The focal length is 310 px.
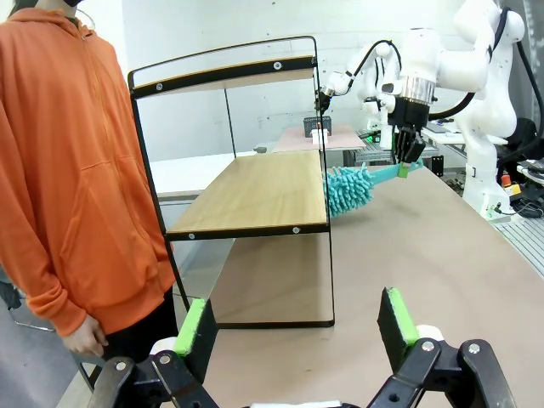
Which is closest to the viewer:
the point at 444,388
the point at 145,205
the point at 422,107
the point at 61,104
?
the point at 444,388

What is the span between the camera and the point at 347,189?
653 millimetres

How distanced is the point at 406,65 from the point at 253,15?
3.197 meters

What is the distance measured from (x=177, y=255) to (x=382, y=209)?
171.4 cm

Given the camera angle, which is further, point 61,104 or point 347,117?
point 347,117

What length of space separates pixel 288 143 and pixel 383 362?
6.275 feet

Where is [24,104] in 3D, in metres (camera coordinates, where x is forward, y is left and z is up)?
(0.352, 0.394, 0.166)

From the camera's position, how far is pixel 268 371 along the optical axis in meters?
0.343

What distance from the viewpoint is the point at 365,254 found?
22.13 inches

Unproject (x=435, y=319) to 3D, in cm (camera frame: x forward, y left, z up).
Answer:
(37.6, -23.2, -15.7)

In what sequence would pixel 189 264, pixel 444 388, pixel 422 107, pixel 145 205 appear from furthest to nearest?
pixel 189 264
pixel 145 205
pixel 422 107
pixel 444 388

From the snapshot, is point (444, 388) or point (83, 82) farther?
point (83, 82)

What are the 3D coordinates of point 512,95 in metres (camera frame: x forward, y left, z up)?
(2.663, -2.851, 1.341)

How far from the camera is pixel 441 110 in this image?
3.154m

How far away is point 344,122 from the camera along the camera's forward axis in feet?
10.982

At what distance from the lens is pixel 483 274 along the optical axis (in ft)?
1.441

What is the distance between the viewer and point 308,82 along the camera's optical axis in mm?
3347

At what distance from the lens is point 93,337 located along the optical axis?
46.2 centimetres

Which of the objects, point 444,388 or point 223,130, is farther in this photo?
point 223,130

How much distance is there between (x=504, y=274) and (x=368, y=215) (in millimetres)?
356

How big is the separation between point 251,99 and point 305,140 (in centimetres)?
165.7

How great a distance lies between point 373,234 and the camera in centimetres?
62.9

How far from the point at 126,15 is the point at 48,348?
7.244ft
